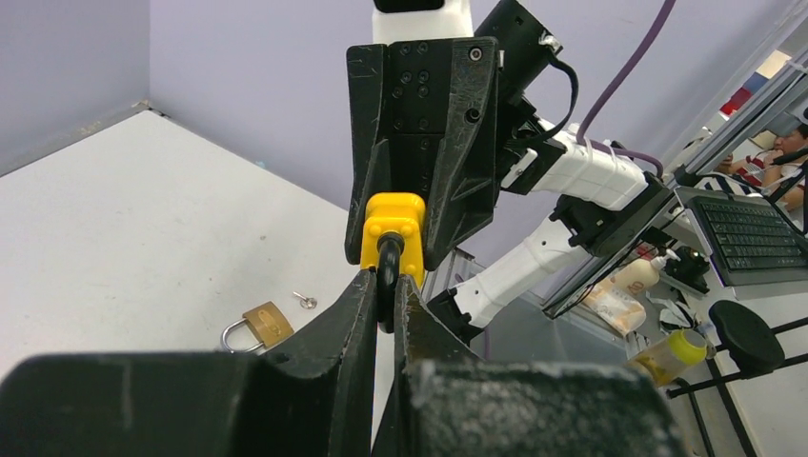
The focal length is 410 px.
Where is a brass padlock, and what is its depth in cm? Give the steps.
Pixel: (265, 321)
Edges: (222, 347), (284, 316)
Apparent span = √((284 − 222)² + (347 − 316)²) = 69 px
Physical span ≈ 9.8 cm
Distance from the camera = focal length × physical span / apparent span = 410 × 9.8 / 69 = 58.2 cm
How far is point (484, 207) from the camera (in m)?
0.238
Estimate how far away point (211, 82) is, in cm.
87.3
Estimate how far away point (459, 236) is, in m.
0.218
